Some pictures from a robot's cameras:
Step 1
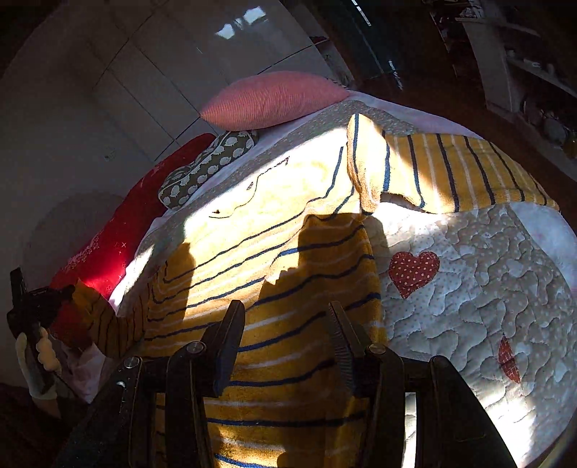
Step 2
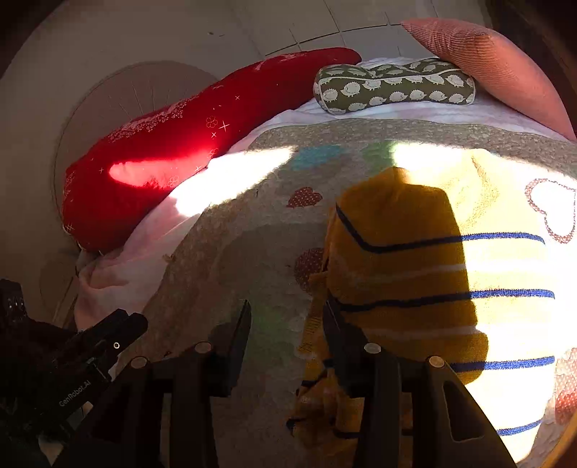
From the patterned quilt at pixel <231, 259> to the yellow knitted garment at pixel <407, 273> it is 8.7 inches.
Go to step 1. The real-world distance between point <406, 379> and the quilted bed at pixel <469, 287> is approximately 4.4 inches.
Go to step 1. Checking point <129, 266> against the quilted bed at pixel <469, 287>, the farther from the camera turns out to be point <129, 266>.
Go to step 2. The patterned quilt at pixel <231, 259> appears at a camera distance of 11.4 inches.
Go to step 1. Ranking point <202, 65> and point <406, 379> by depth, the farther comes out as point <202, 65>.
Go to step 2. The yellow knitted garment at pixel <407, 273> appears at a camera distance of 5.0 inches.
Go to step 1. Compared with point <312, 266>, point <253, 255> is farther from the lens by 3.1 inches.
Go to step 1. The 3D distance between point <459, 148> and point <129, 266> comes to 39.4 inches.
